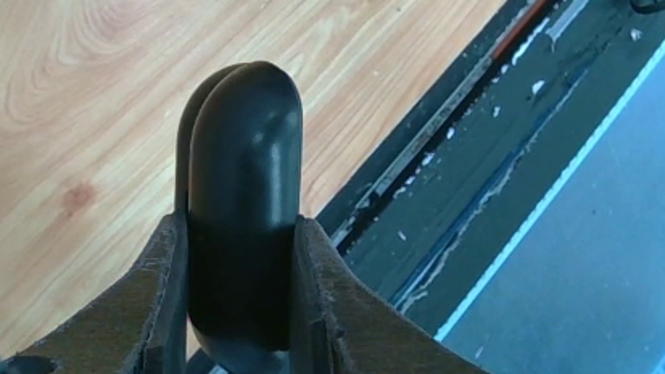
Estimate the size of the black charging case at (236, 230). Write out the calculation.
True size ≈ 6.2 cm
Opposite edges: (231, 372), (243, 63)
Size in pixels = √((243 − 231)² + (372 − 63)²) = 309 px
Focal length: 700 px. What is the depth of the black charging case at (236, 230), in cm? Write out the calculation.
Depth = focal length × true size ÷ size in pixels = 700 × 6.2 ÷ 309 = 14.0 cm
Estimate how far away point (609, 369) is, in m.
0.653
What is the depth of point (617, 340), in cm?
64.9
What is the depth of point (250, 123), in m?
0.133
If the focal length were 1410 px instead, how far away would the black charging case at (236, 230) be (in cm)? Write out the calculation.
Depth = focal length × true size ÷ size in pixels = 1410 × 6.2 ÷ 309 = 28.3 cm
